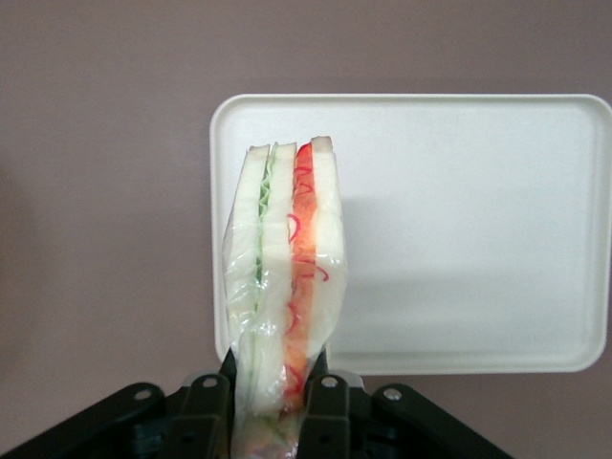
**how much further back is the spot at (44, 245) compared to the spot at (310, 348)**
233 millimeters

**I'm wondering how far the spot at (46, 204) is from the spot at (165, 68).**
174 millimeters

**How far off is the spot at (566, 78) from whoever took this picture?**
350 millimeters

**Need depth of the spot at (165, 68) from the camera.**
347 millimeters

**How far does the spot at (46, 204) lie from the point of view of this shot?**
355 millimeters

